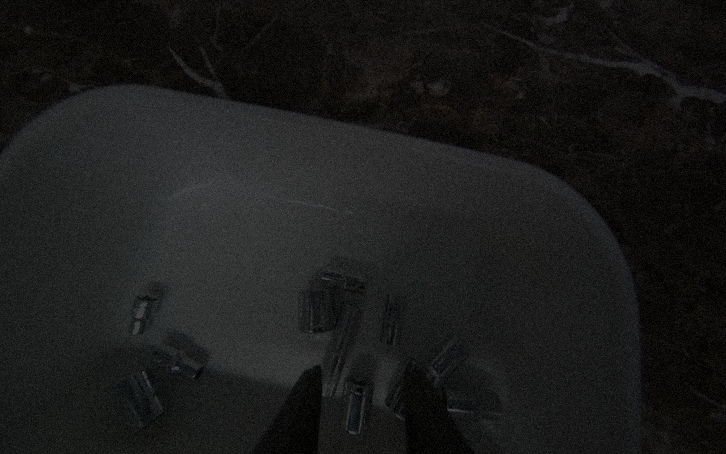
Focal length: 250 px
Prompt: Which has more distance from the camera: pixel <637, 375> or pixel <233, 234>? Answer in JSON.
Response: {"value": "pixel <233, 234>"}

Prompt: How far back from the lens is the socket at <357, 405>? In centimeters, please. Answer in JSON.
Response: {"value_cm": 13.4}

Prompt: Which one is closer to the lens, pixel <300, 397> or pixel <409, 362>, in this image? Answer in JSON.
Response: {"value": "pixel <300, 397>"}

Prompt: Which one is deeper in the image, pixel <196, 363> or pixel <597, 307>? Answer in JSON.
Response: {"value": "pixel <196, 363>"}

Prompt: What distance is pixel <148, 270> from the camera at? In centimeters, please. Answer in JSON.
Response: {"value_cm": 15.1}

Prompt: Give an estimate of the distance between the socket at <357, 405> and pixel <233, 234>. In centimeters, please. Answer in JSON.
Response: {"value_cm": 11.4}

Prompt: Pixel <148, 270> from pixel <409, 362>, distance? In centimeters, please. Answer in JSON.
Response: {"value_cm": 16.0}

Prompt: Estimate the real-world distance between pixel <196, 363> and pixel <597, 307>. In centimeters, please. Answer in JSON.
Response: {"value_cm": 19.0}

